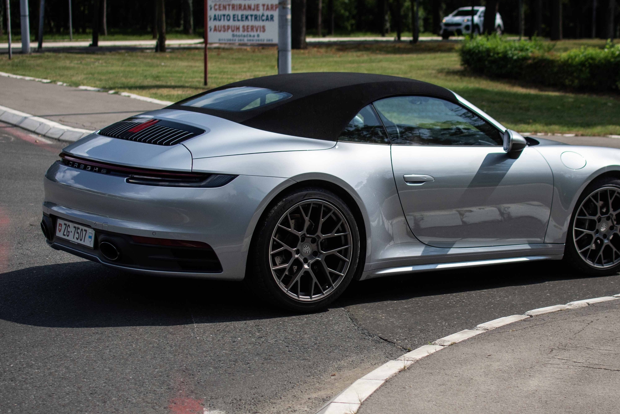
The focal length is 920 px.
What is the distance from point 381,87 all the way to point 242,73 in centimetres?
1875

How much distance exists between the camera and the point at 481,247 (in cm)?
621

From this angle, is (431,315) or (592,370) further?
(431,315)

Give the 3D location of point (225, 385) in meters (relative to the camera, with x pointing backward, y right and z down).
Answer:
(-4.37, -0.40, 0.85)

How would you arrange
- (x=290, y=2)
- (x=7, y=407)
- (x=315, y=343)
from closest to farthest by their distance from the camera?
(x=7, y=407)
(x=315, y=343)
(x=290, y=2)

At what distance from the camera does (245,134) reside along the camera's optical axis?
18.0 ft

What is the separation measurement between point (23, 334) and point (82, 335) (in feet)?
1.01

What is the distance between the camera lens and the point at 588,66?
23.6 meters

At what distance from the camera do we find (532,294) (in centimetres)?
634

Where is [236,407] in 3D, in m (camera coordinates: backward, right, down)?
(-4.11, -0.33, 0.90)

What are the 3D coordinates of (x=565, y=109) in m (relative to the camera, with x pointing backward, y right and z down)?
(-19.19, 5.41, -2.06)

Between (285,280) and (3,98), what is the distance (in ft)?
40.5

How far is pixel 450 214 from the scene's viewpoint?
19.7ft

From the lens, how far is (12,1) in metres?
63.8

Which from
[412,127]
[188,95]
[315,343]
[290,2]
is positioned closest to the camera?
[315,343]

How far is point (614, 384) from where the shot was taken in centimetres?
420

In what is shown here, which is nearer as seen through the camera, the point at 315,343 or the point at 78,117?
the point at 315,343

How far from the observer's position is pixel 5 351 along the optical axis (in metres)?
4.68

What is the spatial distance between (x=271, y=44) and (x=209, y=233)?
13.0m

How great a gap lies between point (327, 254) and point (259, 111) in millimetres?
994

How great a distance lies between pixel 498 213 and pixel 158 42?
28.7 metres

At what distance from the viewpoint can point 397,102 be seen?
19.9 feet

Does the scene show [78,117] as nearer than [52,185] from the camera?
No
